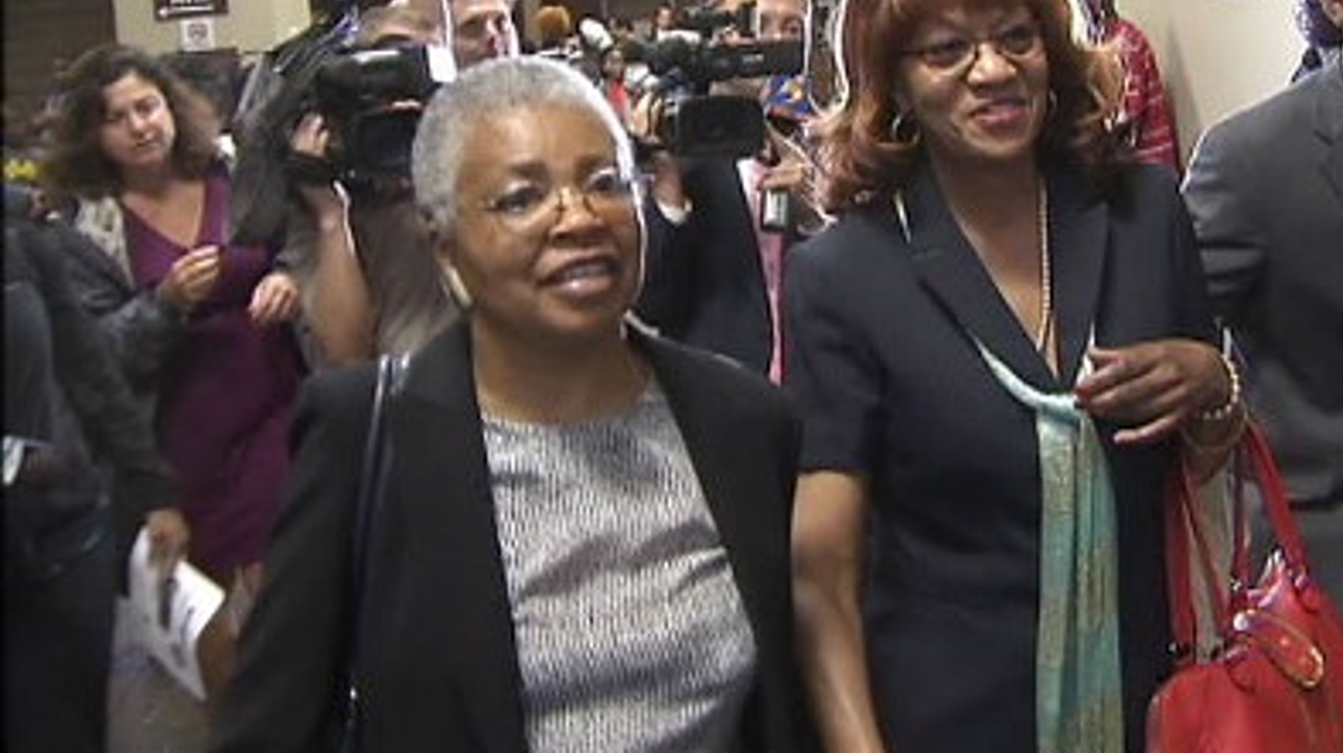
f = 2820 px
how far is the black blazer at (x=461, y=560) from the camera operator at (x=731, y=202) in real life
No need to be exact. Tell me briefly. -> Around 1.6 meters.
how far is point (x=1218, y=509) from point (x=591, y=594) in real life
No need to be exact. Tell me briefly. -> Around 0.7 meters.
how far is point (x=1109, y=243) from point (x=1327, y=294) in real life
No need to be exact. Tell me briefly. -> Around 0.9 meters.
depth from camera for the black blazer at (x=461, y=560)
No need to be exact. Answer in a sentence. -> The camera is 2.8 meters from the black blazer at (x=461, y=560).
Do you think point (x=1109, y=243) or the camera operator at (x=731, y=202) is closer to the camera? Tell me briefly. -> Point (x=1109, y=243), it seems.
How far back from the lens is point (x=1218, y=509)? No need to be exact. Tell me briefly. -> Maybe 3.1 meters.
